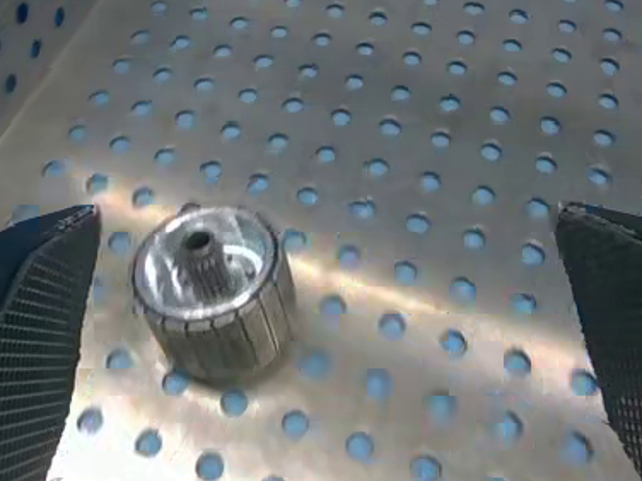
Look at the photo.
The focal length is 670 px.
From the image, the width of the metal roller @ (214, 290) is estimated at 37mm.
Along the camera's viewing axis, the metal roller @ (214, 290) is 161mm out.
